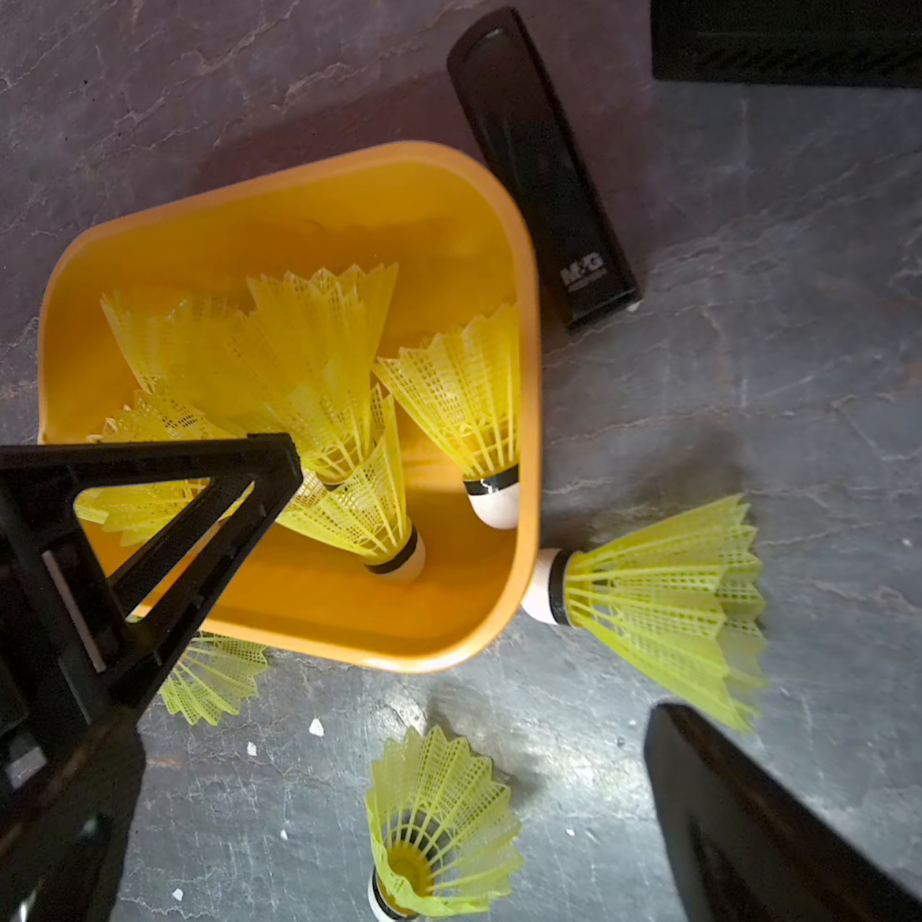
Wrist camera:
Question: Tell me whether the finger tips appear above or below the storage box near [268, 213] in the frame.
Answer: below

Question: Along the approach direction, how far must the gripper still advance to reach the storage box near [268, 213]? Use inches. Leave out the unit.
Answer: 6.6

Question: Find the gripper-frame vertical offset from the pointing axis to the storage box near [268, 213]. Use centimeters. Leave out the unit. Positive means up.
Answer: 6.8

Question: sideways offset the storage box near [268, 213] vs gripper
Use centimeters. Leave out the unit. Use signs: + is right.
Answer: -5.1

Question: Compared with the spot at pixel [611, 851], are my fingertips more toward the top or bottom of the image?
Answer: top

